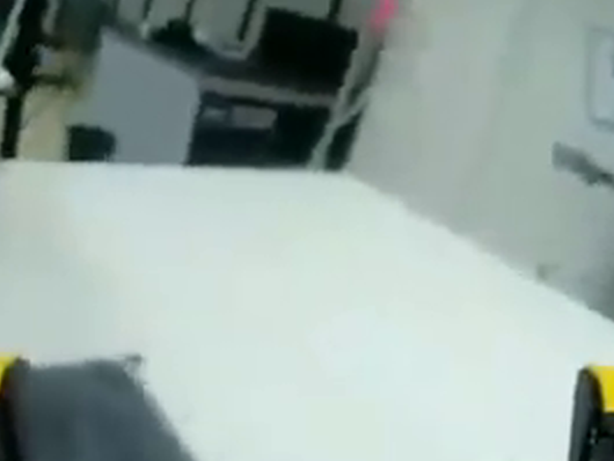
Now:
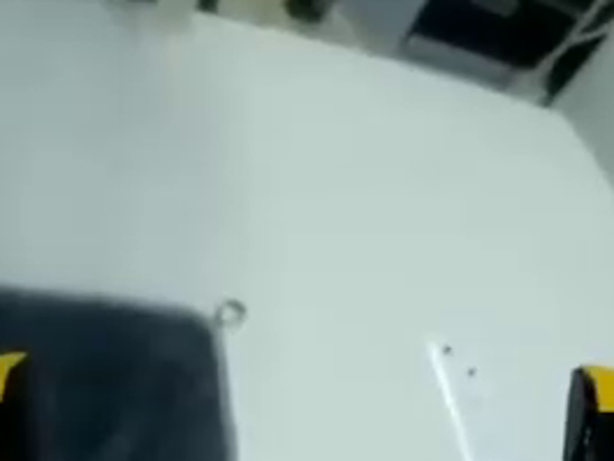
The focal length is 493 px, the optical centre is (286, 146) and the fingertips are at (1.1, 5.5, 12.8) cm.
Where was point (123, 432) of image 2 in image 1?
out of view
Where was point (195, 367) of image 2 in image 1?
[126, 403]
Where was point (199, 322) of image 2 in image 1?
[112, 368]
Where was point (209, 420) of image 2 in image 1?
[165, 442]
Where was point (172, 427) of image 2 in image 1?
[132, 454]
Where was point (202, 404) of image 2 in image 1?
[150, 430]
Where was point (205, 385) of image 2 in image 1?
[144, 416]
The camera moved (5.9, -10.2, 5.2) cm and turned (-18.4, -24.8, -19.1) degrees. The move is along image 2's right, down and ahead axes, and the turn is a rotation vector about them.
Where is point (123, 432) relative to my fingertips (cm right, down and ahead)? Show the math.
Match in image 1: out of view, so can't triangulate
Depth by eye ≈ 25.7 cm
Right of the camera ≈ -10.1 cm
Down from the camera ≈ 17.8 cm
From the fingertips = (right, down, depth) − fingertips = (-10.1, 17.8, 25.7) − (1.1, 5.5, 12.8) = (-11.2, 12.3, 12.9) cm
Would the fingertips close on that exact spot? no
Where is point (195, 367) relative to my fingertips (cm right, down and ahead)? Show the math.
Match in image 1: (126, 403)
Lens distortion: large, but it has little effect on this depth
Without the rotation = (126, 403) rotated by (18.4, 24.8, 19.1) degrees = (308, 194)
Shift in y = 194 − 367 = -173 px
Pixels from centre = 194 − 146 = 48 px
Depth = (focal length × move down − pixels from centre × move ahead) / shift = (493 × (-10.2) − 48 × 5.2) / (-173) = (-5028.6 − 249.6) / (-173) = -5278.2 / (-173) = 30.5 cm
Right of the camera ≈ -6.1 cm
Down from the camera ≈ 14.9 cm
From the fingertips = (right, down, depth) − fingertips = (-6.1, 14.9, 30.5) − (1.1, 5.5, 12.8) = (-7.2, 9.4, 17.7) cm
Would the fingertips close on that exact spot? no
